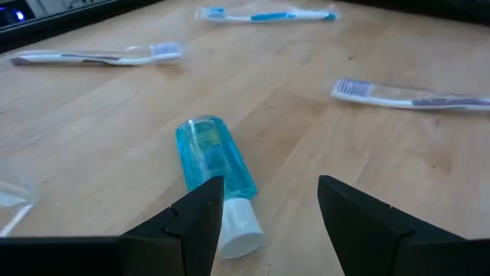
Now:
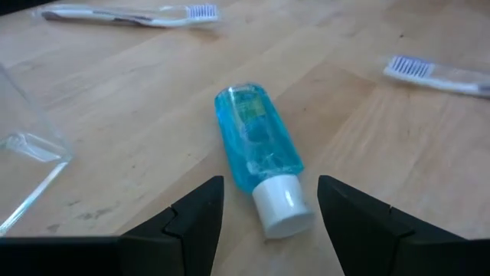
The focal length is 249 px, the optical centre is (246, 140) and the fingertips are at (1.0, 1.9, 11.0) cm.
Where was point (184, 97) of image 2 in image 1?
[149, 132]
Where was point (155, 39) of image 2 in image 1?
[123, 77]
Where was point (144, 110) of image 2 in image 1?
[110, 147]
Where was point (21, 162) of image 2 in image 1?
out of view
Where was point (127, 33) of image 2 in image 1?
[96, 73]
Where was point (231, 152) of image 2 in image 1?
[190, 181]
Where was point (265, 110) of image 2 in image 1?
[220, 139]
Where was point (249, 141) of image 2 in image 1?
[205, 169]
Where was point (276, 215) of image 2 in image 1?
[227, 236]
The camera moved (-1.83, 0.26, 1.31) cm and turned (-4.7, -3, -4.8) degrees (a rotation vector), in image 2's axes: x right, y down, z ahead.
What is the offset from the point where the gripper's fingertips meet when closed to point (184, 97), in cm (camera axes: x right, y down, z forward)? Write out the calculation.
Match in image 1: (149, 132)
Lens distortion: small
Without the rotation = (149, 132) rotated by (4.7, 3, 4.8) degrees = (165, 104)
Parallax in x = 165 - 184 = -19 px
Pixels from centre = 165 - 246 = -81 px
Depth = (focal length × move right - pixels from centre × move ahead) / parallax = (249 × (-1.83) - (-81) × 1.31) / (-19) = (-455.67 - (-106.11)) / (-19) = -349.56 / (-19) = 18.4 cm
Right of the camera = (x - centre x) × depth / focal length = (184 - 246) × 18.4 / 249 = -4.6 cm
Down from the camera = (y - centre y) × depth / focal length = (97 - 140) × 18.4 / 249 = -3.2 cm
From the fingertips = (right, down, depth) - fingertips = (-4.6, -3.2, 18.4) - (1.0, 1.9, 11.0) = (-5.6, -5.1, 7.4) cm
Between the fingers? no
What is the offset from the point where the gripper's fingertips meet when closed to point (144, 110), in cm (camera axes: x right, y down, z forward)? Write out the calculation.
Match in image 1: (110, 147)
Lens distortion: small
Without the rotation = (110, 147) rotated by (4.7, 3, 4.8) degrees = (127, 116)
Parallax in x = 127 - 144 = -17 px
Pixels from centre = 127 - 246 = -119 px
Depth = (focal length × move right - pixels from centre × move ahead) / parallax = (249 × (-1.83) - (-119) × 1.31) / (-17) = (-455.67 - (-155.89)) / (-17) = -299.78 / (-17) = 17.6 cm
Right of the camera = (x - centre x) × depth / focal length = (144 - 246) × 17.6 / 249 = -7.2 cm
Down from the camera = (y - centre y) × depth / focal length = (110 - 140) × 17.6 / 249 = -2.1 cm
From the fingertips = (right, down, depth) - fingertips = (-7.2, -2.1, 17.6) - (1.0, 1.9, 11.0) = (-8.2, -4.0, 6.6) cm
Between the fingers? no
